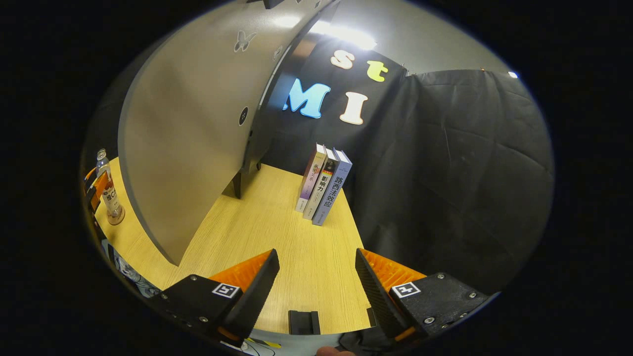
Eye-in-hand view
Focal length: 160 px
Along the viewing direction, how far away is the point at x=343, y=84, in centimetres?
Around 87.2 centimetres.

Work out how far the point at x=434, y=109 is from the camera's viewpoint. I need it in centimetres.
About 65.3 centimetres from the camera.

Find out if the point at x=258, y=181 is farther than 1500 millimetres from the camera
no

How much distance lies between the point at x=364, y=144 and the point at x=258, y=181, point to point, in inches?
I get 28.1 inches.

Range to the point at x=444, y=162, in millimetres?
581 millimetres.

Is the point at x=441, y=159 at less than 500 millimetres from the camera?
no

